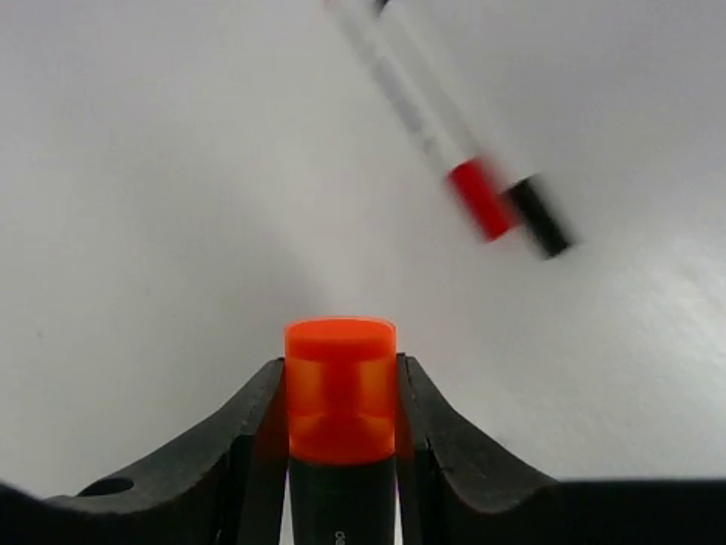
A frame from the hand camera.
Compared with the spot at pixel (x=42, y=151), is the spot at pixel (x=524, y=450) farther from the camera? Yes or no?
no

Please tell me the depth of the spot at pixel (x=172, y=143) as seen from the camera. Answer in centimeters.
24.4 cm

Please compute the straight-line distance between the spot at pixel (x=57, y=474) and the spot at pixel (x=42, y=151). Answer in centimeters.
13.9 cm

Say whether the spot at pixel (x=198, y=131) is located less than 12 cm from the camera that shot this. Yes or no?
no

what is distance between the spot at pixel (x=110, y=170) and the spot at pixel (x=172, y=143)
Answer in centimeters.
3.0 cm

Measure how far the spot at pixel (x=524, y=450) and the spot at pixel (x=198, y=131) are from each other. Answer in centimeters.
17.7 cm

